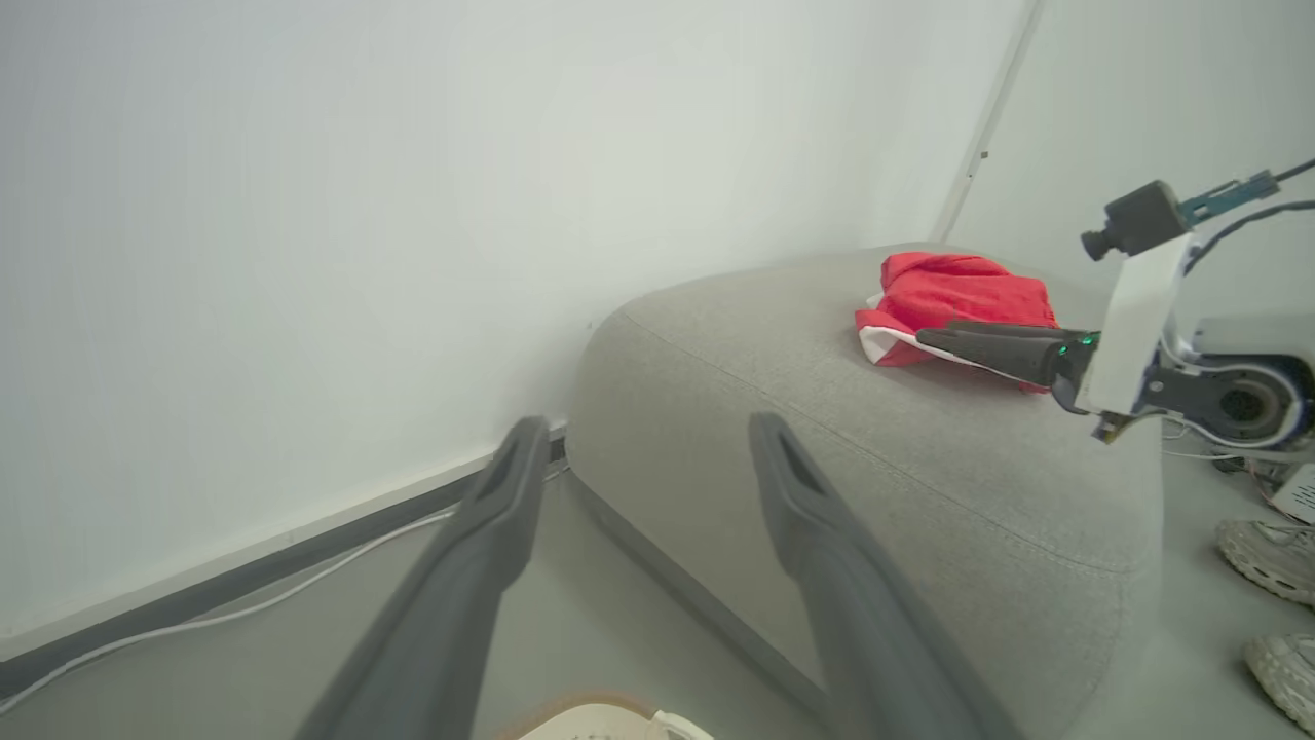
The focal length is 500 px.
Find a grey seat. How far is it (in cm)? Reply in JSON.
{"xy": [1011, 510], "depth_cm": 34.8}
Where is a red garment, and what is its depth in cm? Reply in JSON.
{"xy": [942, 289], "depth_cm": 45.9}
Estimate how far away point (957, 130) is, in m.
1.411
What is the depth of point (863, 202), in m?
1.218
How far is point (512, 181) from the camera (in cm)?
54.6
